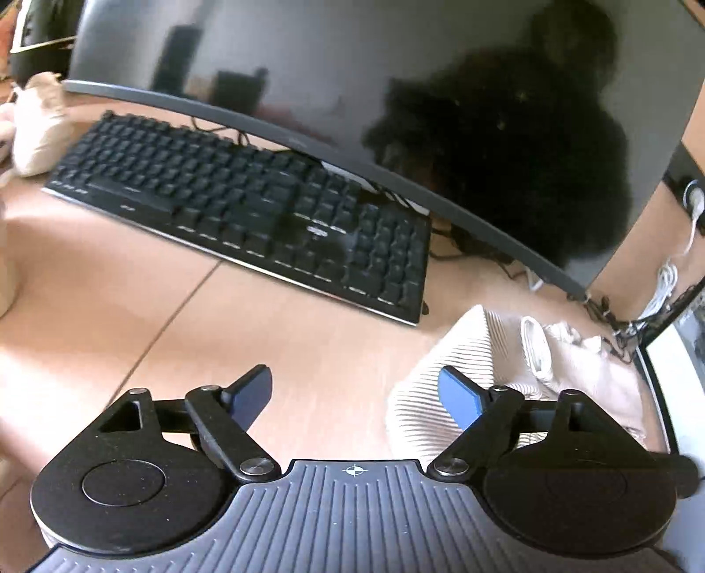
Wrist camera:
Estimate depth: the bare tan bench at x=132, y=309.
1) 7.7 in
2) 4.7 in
1) 7.7 in

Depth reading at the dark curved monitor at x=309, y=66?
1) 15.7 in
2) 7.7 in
2) 7.7 in

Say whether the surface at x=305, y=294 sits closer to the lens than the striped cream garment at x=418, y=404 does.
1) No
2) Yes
1) No

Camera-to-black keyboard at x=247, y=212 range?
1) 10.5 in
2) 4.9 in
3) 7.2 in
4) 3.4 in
1) 10.5 in

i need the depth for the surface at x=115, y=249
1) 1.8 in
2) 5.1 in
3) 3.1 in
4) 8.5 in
4) 8.5 in

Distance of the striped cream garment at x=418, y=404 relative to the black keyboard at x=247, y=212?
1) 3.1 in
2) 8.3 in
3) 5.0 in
2) 8.3 in

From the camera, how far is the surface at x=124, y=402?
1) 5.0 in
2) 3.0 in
2) 3.0 in

